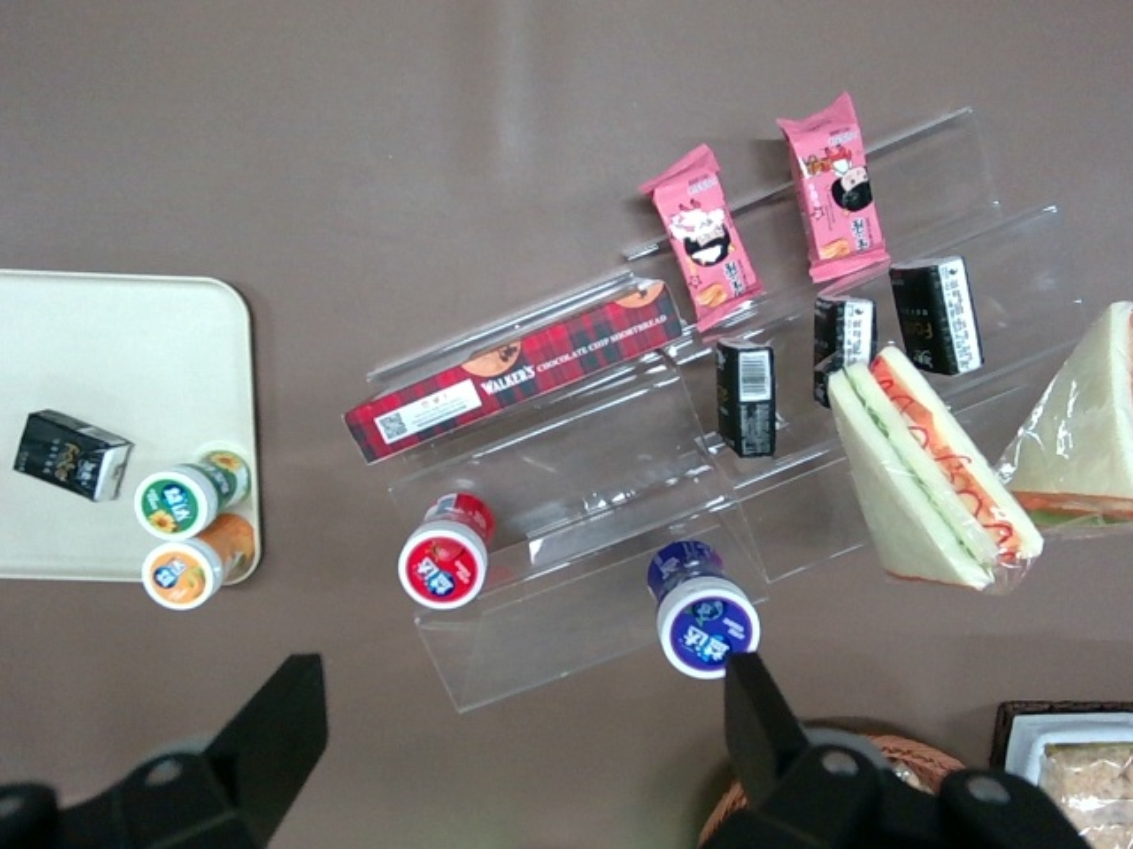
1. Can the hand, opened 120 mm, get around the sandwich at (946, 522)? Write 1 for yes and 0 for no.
1
